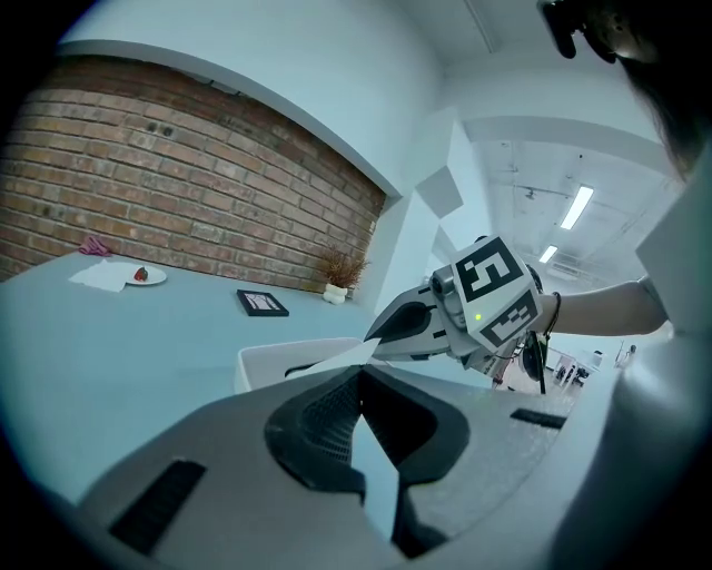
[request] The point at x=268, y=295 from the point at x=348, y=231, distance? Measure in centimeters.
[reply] 54.2 cm
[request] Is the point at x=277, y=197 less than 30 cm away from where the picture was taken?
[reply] no
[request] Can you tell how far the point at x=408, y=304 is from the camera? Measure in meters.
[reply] 0.208 m
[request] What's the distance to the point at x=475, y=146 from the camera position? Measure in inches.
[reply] 60.5 in
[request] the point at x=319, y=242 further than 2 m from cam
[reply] no
